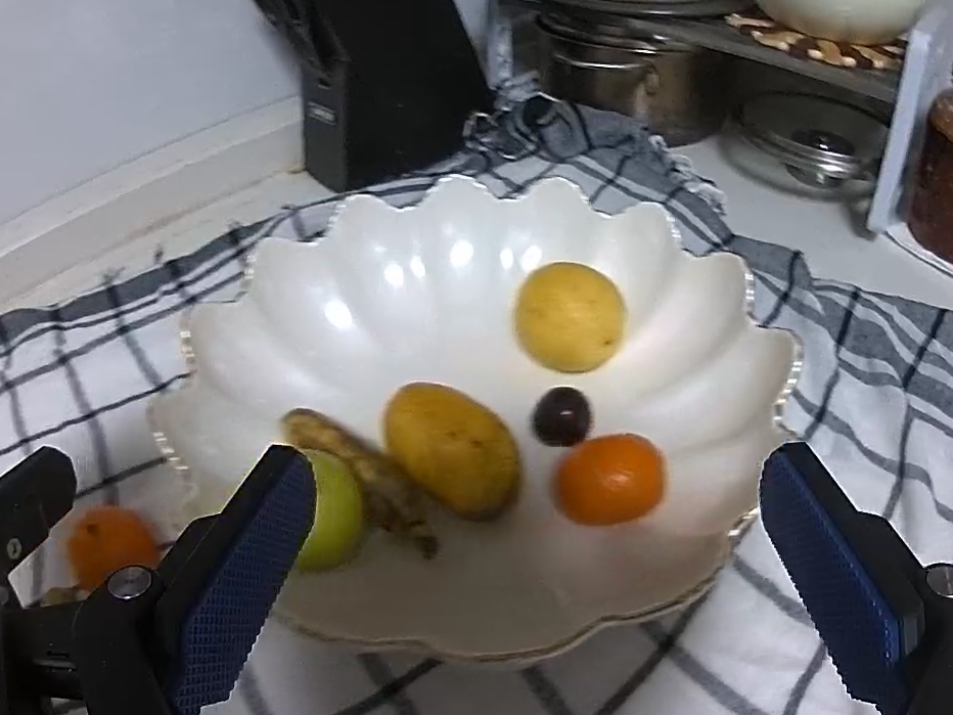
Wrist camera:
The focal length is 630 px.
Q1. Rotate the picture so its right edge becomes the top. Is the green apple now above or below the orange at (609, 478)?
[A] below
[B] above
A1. [A]

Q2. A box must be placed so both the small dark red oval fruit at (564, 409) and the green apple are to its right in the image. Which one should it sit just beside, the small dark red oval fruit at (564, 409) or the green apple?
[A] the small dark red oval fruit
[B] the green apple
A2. [B]

